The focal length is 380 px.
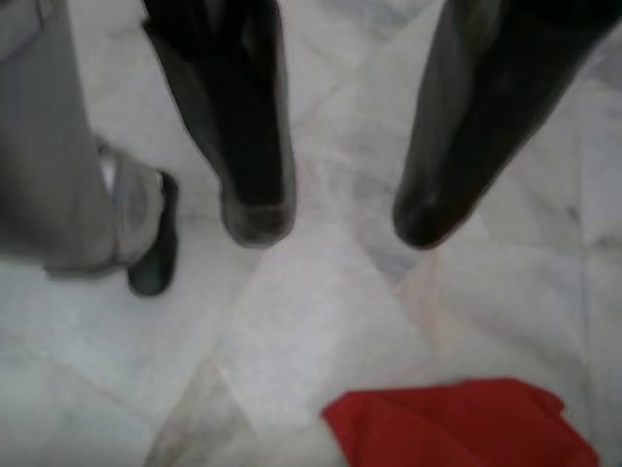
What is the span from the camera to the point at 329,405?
56.9cm

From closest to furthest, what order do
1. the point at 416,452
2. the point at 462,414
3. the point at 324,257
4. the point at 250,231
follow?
the point at 250,231
the point at 416,452
the point at 462,414
the point at 324,257

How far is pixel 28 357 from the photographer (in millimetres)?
534

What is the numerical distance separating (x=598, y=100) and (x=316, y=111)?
0.63 meters

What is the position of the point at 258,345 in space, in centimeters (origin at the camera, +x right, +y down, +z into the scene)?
(-8.2, 16.2, 57.5)

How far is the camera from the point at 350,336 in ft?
1.95

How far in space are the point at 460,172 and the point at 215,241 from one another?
550mm

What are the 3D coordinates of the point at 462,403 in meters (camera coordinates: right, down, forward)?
(0.211, 0.233, 0.536)

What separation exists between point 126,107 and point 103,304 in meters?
0.31

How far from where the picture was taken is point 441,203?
7.8 centimetres

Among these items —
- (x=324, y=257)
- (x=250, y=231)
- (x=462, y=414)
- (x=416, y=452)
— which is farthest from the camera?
(x=324, y=257)

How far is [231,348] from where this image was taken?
570mm

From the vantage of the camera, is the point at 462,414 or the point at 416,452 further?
the point at 462,414

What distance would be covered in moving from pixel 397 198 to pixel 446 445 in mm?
426

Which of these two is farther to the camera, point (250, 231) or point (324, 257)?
point (324, 257)

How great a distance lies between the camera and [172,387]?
0.55 metres

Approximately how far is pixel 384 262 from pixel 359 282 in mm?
54

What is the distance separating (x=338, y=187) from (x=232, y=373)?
0.33 metres

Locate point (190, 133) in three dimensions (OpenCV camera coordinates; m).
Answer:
(-0.020, -0.017, 0.062)

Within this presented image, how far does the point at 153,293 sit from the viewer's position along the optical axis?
54.4 centimetres

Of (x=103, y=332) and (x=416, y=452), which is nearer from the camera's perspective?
(x=416, y=452)

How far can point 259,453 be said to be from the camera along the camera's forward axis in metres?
0.55

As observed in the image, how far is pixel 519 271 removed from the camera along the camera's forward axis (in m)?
0.66
